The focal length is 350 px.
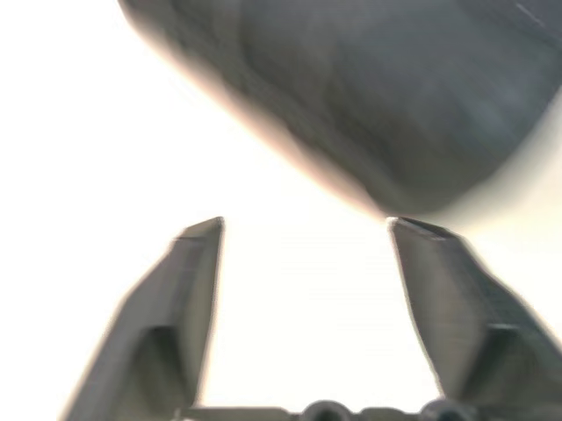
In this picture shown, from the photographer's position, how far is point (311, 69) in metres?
0.178

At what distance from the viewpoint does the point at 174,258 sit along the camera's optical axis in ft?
0.247

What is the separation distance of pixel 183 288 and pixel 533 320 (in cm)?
7.4

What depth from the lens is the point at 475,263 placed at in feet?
0.247

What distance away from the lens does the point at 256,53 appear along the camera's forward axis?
18.5cm

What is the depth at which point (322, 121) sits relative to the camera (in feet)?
0.666

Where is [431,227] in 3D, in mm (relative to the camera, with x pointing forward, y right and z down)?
(97, 42, 5)

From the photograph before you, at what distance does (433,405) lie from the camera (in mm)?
67

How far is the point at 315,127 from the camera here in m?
0.204

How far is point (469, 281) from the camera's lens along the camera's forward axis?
70 millimetres

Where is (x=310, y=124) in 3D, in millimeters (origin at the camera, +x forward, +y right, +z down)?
(204, 17, -51)

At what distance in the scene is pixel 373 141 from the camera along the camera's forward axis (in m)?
0.193

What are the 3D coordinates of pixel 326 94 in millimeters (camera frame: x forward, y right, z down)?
(204, 26, -69)
